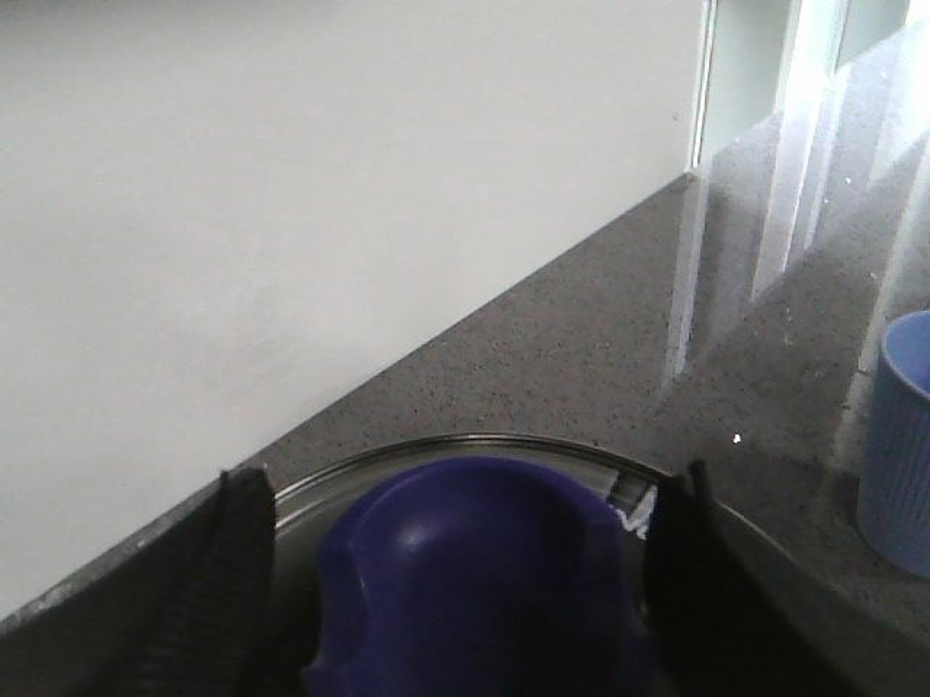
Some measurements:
- measured fingertip distance to the pale blue ribbed cup: 28.4 cm.
